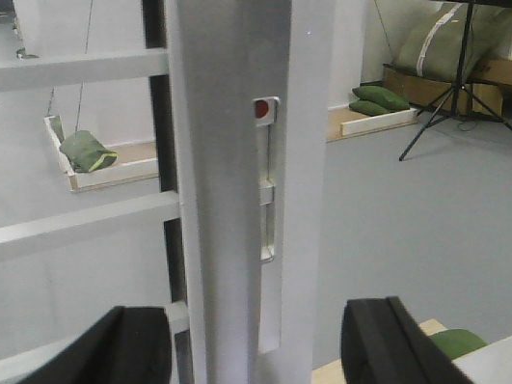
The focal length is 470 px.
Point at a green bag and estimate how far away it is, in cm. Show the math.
Location: (87, 154)
Edges: (74, 169), (96, 141)
Size in pixels = √((96 - 74)² + (169 - 141)²) = 36 px
Actual size ≈ 1.7 cm
Distance = focal length · actual size / size in pixels = 470 · 1.7 / 36 = 22.2 cm
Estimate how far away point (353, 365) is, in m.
0.10
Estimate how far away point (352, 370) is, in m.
0.10
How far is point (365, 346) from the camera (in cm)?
9.6
